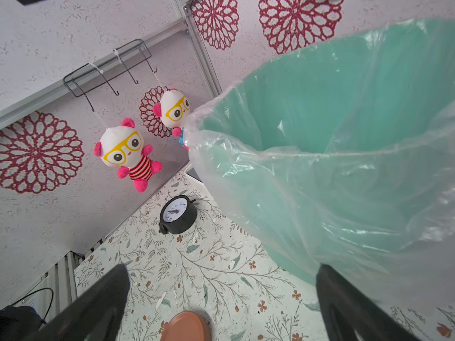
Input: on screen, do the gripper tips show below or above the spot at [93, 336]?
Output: above
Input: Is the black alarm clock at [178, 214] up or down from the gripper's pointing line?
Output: down
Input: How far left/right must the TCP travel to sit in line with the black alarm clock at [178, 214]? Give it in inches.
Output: left by 4.5 inches
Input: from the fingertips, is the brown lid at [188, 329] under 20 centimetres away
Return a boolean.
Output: false
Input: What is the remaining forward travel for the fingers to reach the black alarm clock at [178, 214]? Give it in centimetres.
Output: roughly 31.7 centimetres
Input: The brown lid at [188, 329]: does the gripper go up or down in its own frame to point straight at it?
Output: down
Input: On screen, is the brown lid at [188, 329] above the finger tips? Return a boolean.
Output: false
